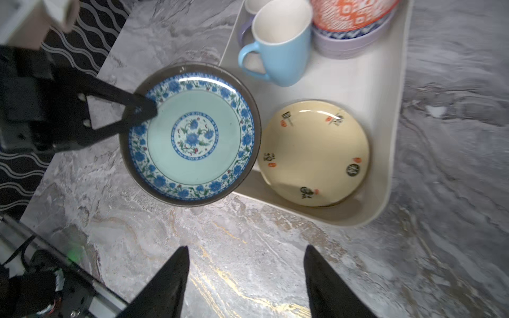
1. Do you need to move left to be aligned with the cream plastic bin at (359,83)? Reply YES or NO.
NO
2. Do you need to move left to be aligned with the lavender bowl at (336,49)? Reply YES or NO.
NO
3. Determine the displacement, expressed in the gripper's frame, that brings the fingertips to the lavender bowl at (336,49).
right by 14.4 centimetres, up by 9.9 centimetres, forward by 25.0 centimetres
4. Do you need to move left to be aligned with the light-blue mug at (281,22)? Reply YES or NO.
NO
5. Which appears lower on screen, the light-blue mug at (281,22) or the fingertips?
the fingertips
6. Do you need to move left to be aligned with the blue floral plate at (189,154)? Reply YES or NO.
YES
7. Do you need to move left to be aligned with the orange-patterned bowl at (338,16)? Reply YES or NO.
NO
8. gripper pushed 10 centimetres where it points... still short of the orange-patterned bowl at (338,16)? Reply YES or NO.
YES
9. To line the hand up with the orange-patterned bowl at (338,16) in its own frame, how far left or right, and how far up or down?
right by 12.7 centimetres, up by 13.4 centimetres
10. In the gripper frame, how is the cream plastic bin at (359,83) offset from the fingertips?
right by 19.4 centimetres, up by 5.3 centimetres, forward by 25.1 centimetres
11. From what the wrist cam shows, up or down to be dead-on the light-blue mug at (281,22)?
up
